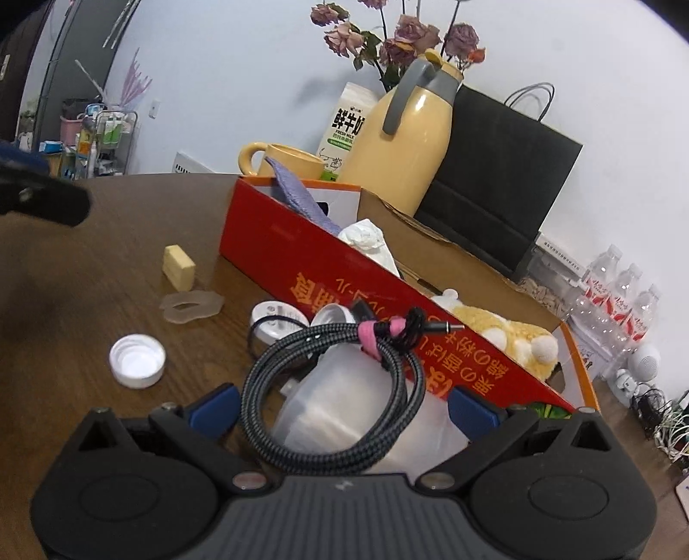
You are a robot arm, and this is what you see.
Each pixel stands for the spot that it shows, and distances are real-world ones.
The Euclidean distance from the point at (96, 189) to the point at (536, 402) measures 466 millimeters.
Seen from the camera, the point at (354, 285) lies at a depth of 206 millimeters.
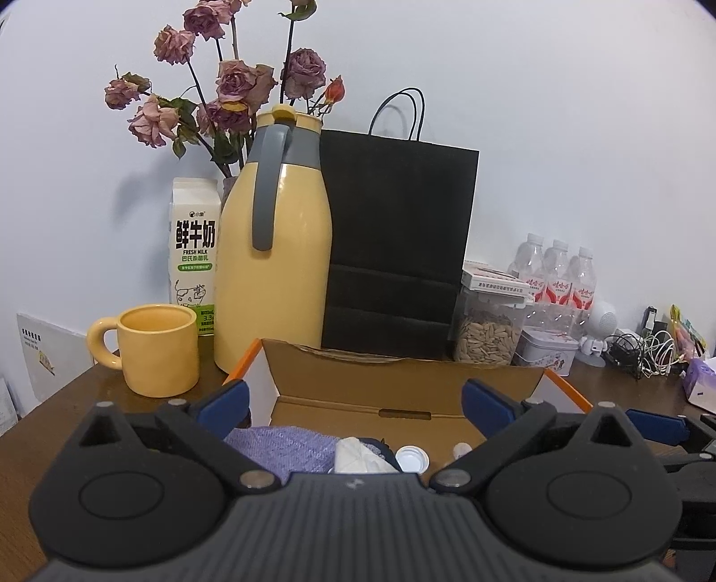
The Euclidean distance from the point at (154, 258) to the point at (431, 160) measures 569 millimeters.
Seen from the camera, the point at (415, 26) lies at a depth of 475 millimeters.
